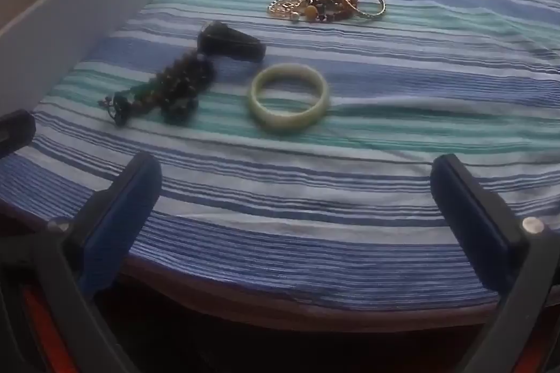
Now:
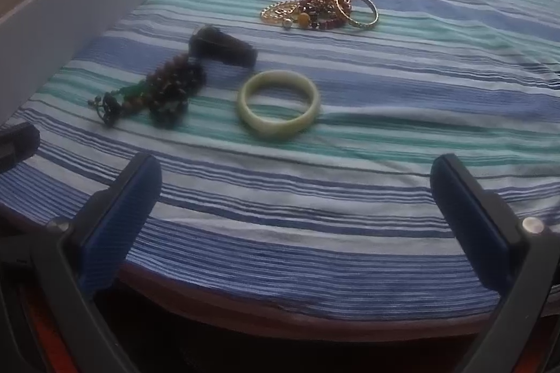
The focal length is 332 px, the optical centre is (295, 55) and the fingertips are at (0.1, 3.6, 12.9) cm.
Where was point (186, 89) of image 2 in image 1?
[195, 86]
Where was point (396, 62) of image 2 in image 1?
[404, 52]
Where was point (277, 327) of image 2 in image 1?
[290, 319]
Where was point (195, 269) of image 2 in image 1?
[208, 263]
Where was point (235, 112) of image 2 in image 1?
[245, 107]
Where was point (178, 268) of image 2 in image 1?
[191, 263]
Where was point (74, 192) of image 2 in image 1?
[86, 192]
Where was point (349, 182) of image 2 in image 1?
[361, 173]
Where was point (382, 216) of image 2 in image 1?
[394, 206]
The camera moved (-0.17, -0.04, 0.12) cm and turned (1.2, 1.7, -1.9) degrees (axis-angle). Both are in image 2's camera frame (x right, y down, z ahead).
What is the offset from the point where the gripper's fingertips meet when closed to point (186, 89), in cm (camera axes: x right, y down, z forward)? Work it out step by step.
Same point in image 1: (195, 86)
Lens distortion: small
Corrected for the turn = (195, 86) rotated by (-1.2, -1.7, 1.9) degrees = (183, 90)
Disparity in x = 183 - 186 = -3 px, too small to triangulate
Depth ~ 30.7 cm
Right of the camera ~ -10.6 cm
Down from the camera ~ 3.3 cm
Offset = (right, down, depth) - fingertips = (-10.6, 3.3, 30.7) - (0.1, 3.6, 12.9) = (-10.7, -0.3, 17.8) cm
Between the fingers? no
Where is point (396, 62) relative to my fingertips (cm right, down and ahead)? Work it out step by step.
Same point in image 1: (404, 52)
Lens distortion: small
Corrected for the turn = (404, 52) rotated by (-1.2, -1.7, 1.9) degrees = (393, 62)
Disparity in x = 393 - 396 = -3 px, too small to triangulate
Depth ~ 36.8 cm
Right of the camera ~ 11.6 cm
Down from the camera ~ 0.8 cm
Offset = (right, down, depth) - fingertips = (11.6, 0.8, 36.8) - (0.1, 3.6, 12.9) = (11.5, -2.8, 23.9) cm
Between the fingers? no
